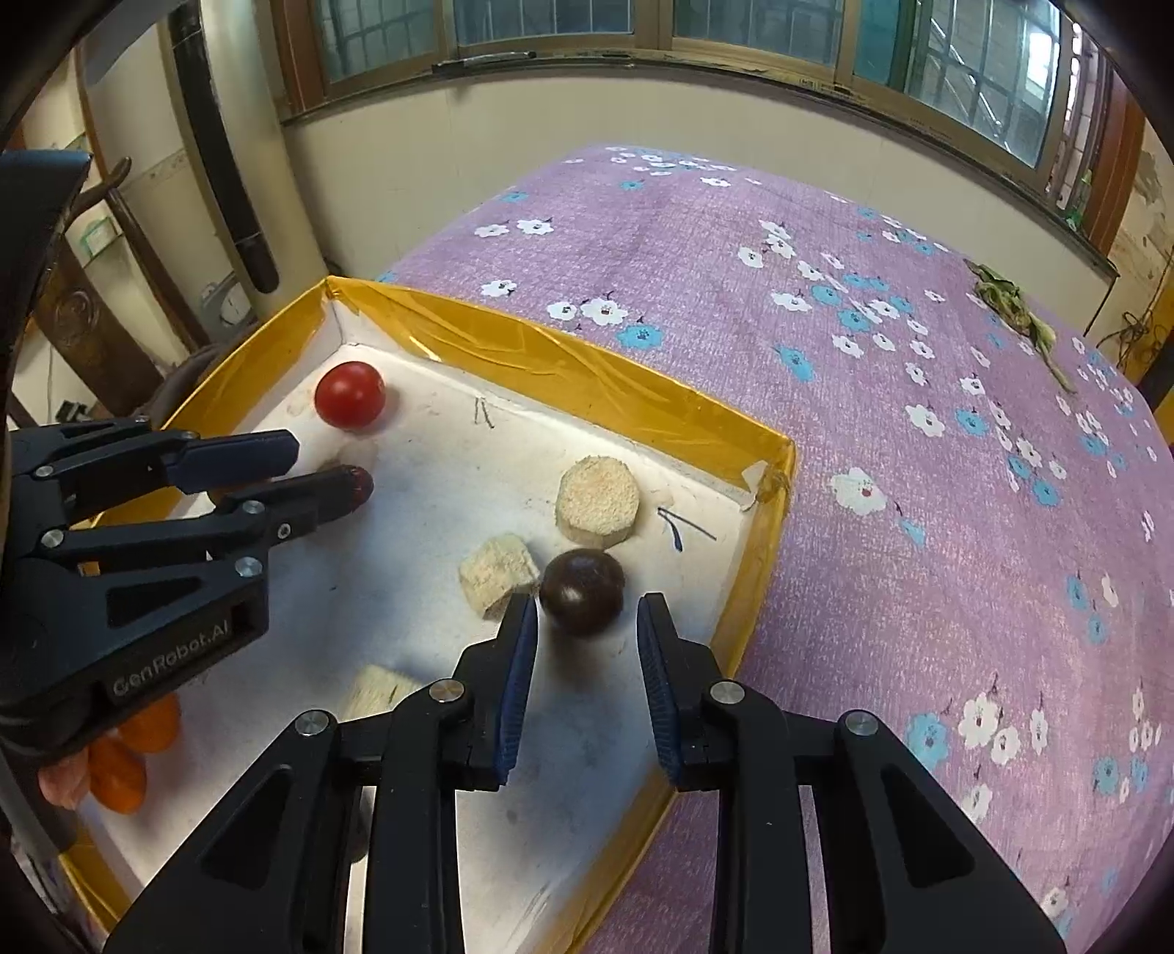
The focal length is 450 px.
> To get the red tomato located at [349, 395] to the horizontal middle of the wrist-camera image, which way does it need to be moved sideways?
Right
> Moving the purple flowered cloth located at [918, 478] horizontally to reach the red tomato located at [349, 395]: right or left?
Left
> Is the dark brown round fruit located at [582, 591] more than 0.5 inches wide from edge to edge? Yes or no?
Yes
